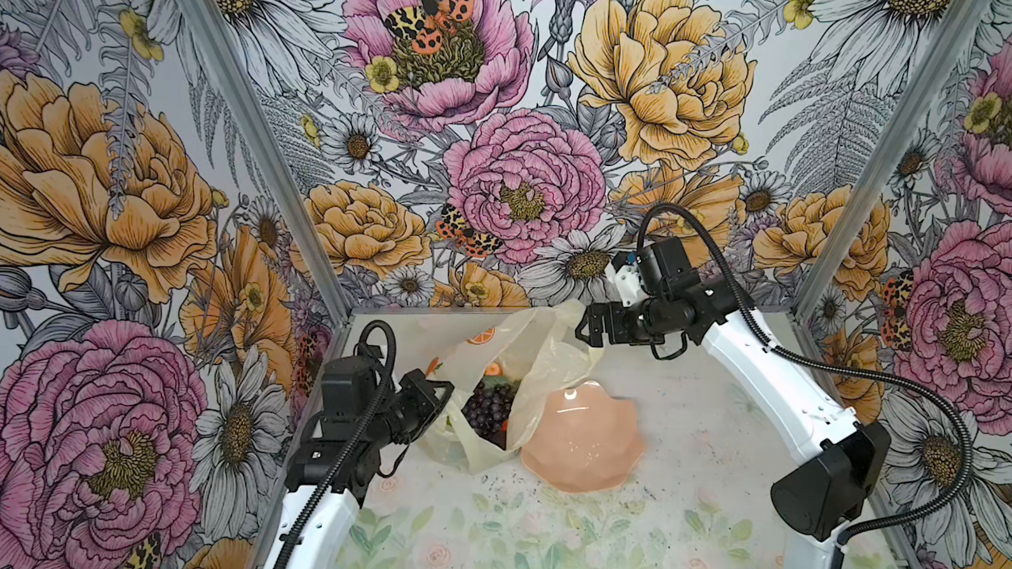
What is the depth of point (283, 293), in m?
1.029
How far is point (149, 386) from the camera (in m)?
0.679
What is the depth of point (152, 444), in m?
0.683
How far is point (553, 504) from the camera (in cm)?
91.5
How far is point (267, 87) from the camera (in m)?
0.873
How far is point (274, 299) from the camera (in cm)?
99.5
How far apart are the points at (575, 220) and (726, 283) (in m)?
0.593
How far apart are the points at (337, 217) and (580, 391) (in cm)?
66.6
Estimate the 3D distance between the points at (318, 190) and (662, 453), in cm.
91.0
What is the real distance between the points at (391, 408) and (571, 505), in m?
0.427
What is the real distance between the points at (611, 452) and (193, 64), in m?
0.981
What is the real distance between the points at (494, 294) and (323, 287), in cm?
42.0
